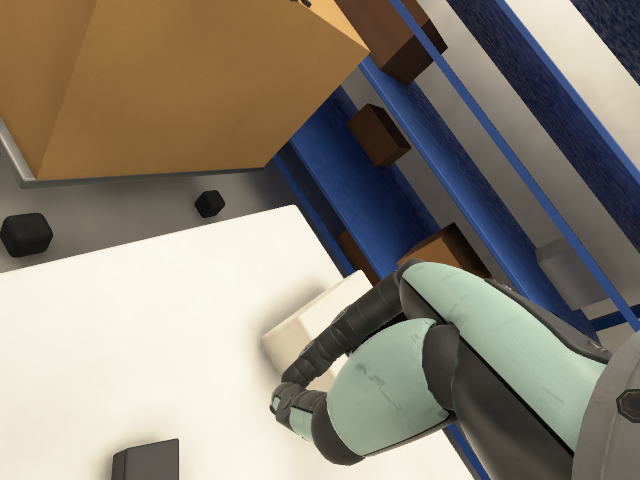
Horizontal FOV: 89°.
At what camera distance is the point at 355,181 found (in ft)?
6.586

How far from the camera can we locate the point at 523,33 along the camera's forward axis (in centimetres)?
113.8

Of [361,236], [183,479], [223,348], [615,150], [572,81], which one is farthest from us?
[572,81]

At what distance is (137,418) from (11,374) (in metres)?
0.097

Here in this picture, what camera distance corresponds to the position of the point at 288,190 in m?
2.335

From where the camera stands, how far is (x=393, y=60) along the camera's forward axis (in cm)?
164.4

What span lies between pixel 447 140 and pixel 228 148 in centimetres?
150.8

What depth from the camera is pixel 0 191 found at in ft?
3.590

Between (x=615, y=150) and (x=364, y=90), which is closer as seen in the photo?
(x=615, y=150)

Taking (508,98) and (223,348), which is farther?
(508,98)

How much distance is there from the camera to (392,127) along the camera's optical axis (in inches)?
97.68

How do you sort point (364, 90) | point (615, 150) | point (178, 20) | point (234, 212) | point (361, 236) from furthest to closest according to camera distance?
point (364, 90)
point (234, 212)
point (361, 236)
point (615, 150)
point (178, 20)

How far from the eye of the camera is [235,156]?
125.1 centimetres

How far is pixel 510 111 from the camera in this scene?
8.944 ft

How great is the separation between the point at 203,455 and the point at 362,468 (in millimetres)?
219

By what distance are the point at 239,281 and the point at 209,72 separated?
2.014ft

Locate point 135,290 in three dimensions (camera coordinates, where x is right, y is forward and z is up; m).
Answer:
(-0.189, 0.333, -0.052)

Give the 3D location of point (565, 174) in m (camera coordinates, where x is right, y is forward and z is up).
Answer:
(1.990, 2.638, 0.531)

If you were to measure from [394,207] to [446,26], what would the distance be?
181.5 centimetres

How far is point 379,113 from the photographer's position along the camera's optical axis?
95.33 inches

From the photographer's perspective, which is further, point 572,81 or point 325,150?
point 572,81

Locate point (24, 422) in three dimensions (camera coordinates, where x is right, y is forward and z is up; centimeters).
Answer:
(-21.1, 23.2, -13.0)
